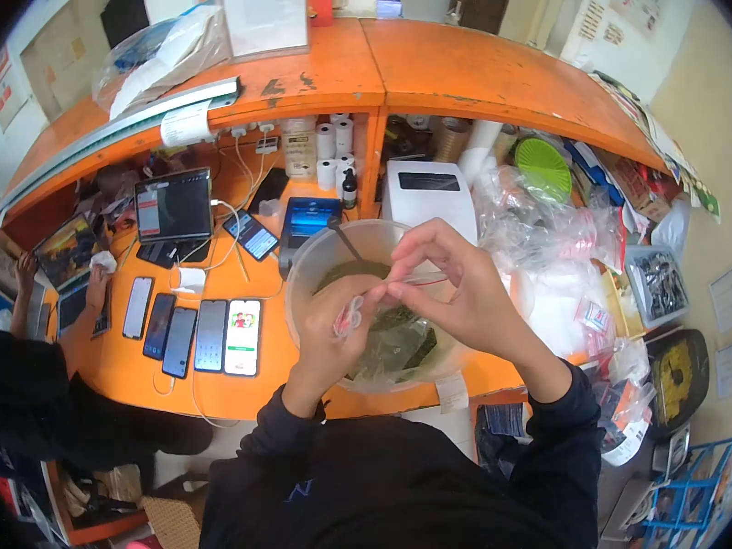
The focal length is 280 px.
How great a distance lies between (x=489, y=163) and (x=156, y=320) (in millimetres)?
947

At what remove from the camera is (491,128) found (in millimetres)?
541

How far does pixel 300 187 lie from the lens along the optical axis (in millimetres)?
716

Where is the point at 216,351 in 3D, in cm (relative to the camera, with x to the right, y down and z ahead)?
(-32.1, 16.5, 53.0)

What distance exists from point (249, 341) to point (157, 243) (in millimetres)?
399

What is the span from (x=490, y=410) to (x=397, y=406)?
0.763 m

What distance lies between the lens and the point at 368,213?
602 mm

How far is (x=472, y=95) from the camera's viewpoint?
1.108 feet

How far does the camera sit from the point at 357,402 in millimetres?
496

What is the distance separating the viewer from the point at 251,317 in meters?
0.566

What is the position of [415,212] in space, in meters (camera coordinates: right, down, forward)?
(0.094, -0.117, 0.522)

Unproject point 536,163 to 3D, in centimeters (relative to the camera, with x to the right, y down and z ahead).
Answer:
(55.1, -36.0, 74.7)

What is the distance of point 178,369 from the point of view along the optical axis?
0.502 metres

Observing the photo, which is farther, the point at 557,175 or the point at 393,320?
the point at 557,175

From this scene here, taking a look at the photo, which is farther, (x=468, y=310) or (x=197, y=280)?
(x=197, y=280)

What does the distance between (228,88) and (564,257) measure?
2.721ft

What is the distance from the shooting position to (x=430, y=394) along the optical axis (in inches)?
20.35

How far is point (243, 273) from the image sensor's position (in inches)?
24.01

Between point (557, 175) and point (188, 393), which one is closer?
point (188, 393)

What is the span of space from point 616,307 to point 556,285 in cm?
23.6

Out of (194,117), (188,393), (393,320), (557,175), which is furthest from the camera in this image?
(557,175)

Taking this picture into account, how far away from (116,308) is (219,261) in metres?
0.363

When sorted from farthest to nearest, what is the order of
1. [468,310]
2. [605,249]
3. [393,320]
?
[605,249] > [393,320] > [468,310]
